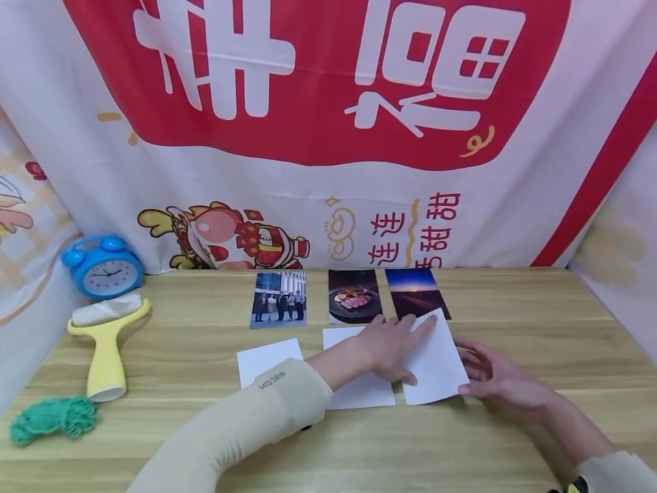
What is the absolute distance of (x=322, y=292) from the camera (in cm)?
67.0

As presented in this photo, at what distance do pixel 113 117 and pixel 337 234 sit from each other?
1.389ft

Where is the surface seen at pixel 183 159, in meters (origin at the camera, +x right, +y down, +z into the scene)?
(-0.247, -0.166, 0.572)

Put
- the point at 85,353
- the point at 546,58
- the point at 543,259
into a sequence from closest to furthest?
the point at 546,58 < the point at 85,353 < the point at 543,259

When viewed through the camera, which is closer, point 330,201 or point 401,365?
point 401,365

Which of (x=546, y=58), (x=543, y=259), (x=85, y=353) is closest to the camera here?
(x=546, y=58)

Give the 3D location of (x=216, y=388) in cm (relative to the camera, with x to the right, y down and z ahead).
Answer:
(-17.2, 24.3, 51.4)

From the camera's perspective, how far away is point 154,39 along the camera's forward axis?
0.443m

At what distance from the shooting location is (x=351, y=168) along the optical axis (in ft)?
1.857

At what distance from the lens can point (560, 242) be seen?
0.682m

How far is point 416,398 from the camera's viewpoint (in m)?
0.485

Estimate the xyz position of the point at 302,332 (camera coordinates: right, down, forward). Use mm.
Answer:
(-46, 173, 594)

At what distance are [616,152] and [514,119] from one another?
194 millimetres

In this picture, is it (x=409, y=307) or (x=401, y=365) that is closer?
(x=401, y=365)

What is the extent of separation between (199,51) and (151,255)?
440 millimetres

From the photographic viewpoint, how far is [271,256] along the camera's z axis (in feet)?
2.391

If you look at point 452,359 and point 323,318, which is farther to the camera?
point 323,318

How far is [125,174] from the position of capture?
1.890 feet

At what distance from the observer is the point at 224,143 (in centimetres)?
52.5

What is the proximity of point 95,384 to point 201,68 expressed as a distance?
0.510 meters

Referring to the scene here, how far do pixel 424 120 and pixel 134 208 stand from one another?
1.775ft

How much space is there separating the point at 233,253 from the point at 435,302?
431 mm

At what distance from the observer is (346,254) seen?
701 mm
